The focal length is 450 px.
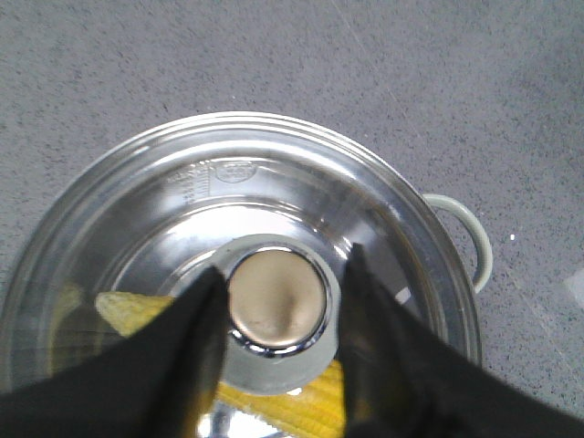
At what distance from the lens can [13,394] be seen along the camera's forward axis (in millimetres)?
63

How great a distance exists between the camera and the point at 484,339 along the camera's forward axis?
0.384 m

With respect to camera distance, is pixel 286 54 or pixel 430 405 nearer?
pixel 430 405

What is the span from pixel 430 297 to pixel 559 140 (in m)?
0.337

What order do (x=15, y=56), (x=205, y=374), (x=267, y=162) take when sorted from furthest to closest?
1. (x=15, y=56)
2. (x=267, y=162)
3. (x=205, y=374)

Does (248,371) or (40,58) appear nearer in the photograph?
(248,371)

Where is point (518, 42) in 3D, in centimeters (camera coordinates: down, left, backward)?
(-18.6, -26.9, -53.8)

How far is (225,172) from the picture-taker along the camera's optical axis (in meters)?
0.285

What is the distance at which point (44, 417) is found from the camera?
5.8 centimetres

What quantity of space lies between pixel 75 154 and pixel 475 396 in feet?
1.274

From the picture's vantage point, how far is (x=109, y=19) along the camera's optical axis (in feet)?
1.468

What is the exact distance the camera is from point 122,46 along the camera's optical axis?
1.438 ft

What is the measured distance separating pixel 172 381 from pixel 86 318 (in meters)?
0.216

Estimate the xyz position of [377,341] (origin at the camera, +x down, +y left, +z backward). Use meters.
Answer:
(0.031, -0.018, -0.097)

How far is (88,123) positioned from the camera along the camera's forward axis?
40.0cm

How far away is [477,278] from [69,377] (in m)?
0.242

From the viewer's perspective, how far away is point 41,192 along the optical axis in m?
0.369

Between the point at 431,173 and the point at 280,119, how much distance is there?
0.760ft

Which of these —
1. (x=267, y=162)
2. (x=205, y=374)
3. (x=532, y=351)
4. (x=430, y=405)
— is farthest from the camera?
(x=532, y=351)

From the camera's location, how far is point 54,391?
0.065 metres

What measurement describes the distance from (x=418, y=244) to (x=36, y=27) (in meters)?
0.405

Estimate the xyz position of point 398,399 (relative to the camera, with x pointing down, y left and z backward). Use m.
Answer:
(0.037, -0.019, -0.083)

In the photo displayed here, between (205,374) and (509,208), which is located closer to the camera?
(205,374)
